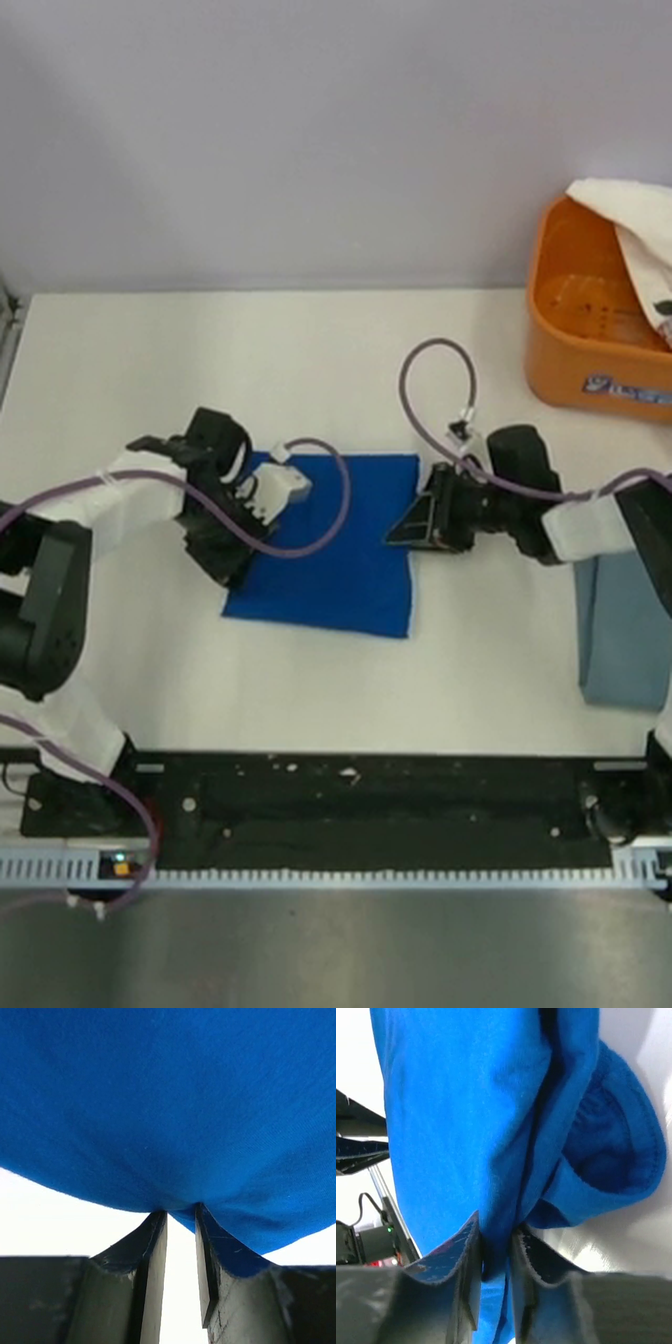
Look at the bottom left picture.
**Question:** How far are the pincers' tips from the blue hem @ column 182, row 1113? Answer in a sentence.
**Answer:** The straight-line distance between the gripper tips and the blue hem @ column 182, row 1113 is 2.4 in.

